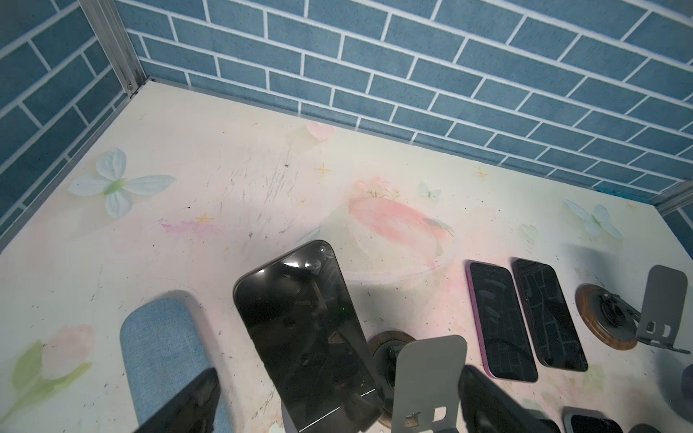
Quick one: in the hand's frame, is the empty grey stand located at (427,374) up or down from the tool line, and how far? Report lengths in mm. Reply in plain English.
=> The TCP, moving up or down in the tool frame to center on the empty grey stand located at (427,374), needs to go 109 mm down.
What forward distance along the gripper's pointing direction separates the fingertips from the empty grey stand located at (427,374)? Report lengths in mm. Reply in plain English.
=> The axial distance from the jaws to the empty grey stand located at (427,374) is 77 mm.
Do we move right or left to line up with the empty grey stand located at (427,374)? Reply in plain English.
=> To grasp the empty grey stand located at (427,374), the jaws have to slide right.
